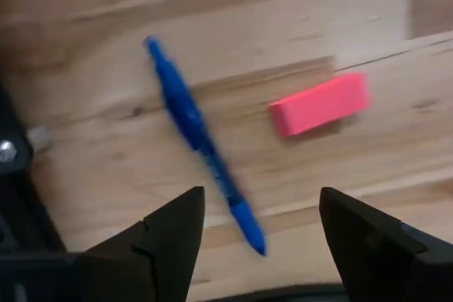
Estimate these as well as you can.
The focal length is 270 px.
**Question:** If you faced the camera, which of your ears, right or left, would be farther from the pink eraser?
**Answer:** Right.

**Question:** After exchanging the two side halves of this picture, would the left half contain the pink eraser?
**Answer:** Yes.

